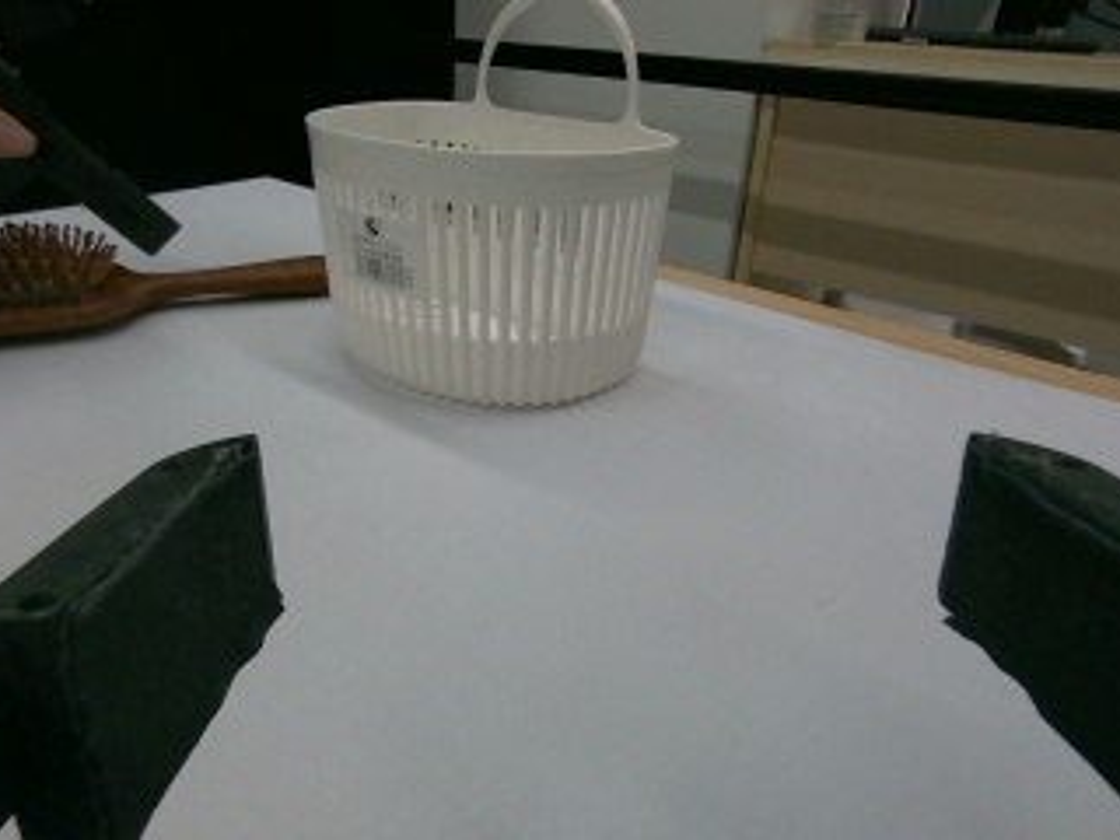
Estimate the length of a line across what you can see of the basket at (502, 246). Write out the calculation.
Real size ≈ 14.1 cm
Opposite edges: (324, 232), (671, 183)
Apparent size = √((671 − 324)² + (232 − 183)²) = 350 px
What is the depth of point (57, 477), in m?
0.25
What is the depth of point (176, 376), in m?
0.33
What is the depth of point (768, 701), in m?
0.18
